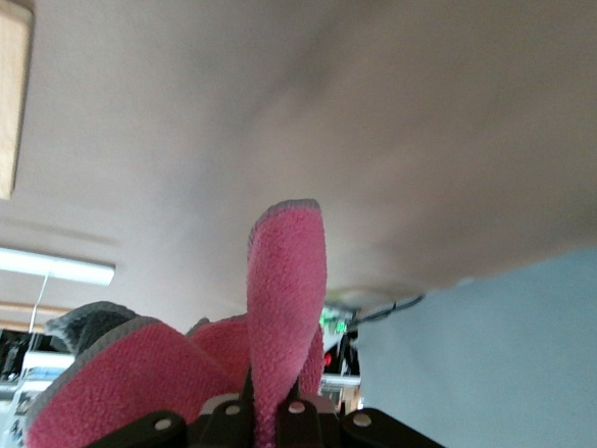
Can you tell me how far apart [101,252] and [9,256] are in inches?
6.17

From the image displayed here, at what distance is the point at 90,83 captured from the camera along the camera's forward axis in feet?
1.184

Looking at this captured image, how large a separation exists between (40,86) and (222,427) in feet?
1.249

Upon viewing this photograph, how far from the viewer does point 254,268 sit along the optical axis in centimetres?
14.5

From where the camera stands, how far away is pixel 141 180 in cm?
50.1

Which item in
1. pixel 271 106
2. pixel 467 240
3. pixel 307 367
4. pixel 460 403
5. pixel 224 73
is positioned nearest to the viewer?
pixel 307 367

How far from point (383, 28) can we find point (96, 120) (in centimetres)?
29.4

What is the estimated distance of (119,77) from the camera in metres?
0.356

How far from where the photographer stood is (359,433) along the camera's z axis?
10.2 cm

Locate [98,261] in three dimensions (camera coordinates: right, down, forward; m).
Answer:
(-0.385, 0.073, 0.758)

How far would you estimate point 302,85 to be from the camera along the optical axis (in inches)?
14.42

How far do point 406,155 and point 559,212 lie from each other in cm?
29.7

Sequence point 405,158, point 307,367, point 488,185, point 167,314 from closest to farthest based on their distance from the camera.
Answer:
1. point 307,367
2. point 405,158
3. point 488,185
4. point 167,314

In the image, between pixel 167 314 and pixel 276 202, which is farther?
pixel 167 314

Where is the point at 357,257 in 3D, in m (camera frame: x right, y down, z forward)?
(0.111, 0.063, 0.740)

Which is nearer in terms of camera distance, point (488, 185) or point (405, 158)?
point (405, 158)

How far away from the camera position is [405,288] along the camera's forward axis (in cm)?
91.4

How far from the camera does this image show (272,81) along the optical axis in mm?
362

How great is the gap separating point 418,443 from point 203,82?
1.131ft

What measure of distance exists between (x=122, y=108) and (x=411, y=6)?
0.914 feet

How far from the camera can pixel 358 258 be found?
74.0cm

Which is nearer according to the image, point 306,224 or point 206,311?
point 306,224

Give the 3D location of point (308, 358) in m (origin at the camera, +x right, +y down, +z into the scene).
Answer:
(0.004, 0.056, 0.163)
